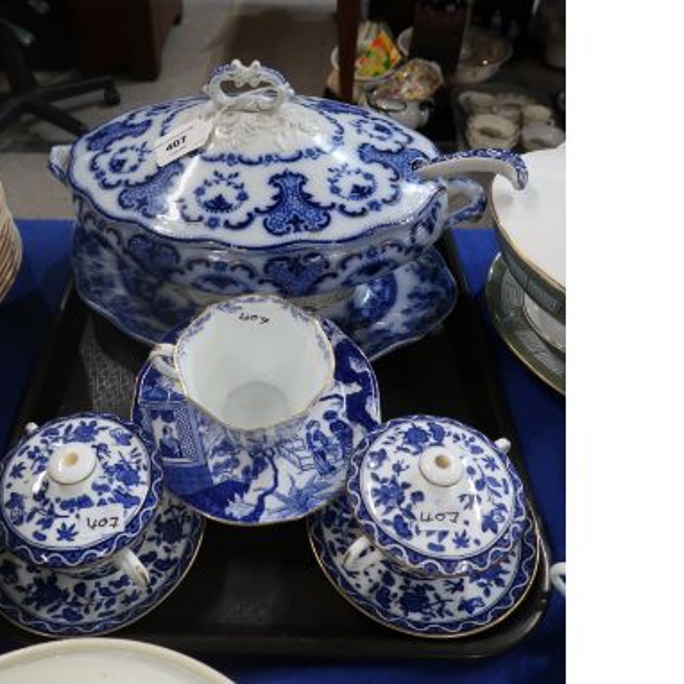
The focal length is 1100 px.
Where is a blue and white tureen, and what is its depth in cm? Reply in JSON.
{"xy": [255, 197], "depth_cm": 72.1}
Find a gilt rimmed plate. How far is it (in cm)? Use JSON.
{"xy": [271, 464], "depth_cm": 67.9}
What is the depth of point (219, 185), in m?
0.726
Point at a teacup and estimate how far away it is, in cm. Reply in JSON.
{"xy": [251, 366], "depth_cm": 74.5}
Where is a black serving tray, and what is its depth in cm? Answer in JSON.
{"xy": [282, 555], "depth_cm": 70.4}
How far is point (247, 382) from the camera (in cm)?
75.1
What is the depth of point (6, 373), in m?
0.822
